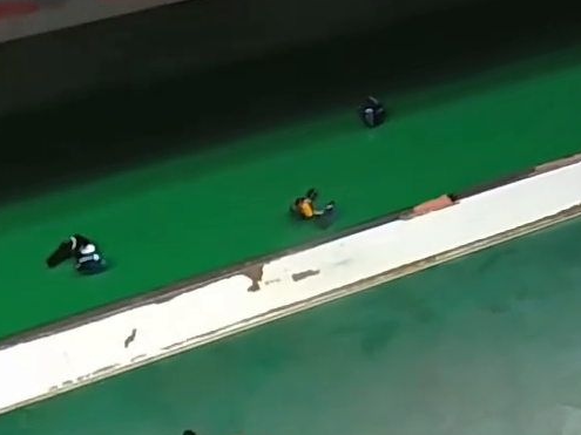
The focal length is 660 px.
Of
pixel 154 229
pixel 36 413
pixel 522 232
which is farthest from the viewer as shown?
pixel 154 229

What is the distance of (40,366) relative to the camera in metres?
0.402

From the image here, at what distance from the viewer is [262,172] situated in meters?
0.521

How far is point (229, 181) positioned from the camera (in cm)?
51.8

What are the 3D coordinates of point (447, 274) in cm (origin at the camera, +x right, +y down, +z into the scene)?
(10.2, 3.7, 42.1)

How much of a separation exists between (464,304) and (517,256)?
0.175ft

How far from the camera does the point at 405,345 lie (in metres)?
0.391

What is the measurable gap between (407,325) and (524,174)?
0.156 meters

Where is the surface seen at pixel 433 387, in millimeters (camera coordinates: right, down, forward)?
(82, 97, 375)

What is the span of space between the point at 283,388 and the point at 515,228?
19.1cm

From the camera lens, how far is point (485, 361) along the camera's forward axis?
1.270ft

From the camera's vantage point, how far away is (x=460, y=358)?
386 mm

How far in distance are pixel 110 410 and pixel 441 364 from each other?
193mm

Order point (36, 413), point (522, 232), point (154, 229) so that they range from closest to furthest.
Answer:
point (36, 413), point (522, 232), point (154, 229)

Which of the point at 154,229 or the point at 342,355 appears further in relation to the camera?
the point at 154,229

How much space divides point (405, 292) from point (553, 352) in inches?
3.76

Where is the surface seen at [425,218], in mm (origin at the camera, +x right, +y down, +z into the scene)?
(94, 1, 455)

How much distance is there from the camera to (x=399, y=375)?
0.381 m

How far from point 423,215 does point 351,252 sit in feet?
0.196

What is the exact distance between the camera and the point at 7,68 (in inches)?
50.90

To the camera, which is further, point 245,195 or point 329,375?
point 245,195

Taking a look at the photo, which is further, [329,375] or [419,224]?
[419,224]

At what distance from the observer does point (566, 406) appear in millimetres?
374
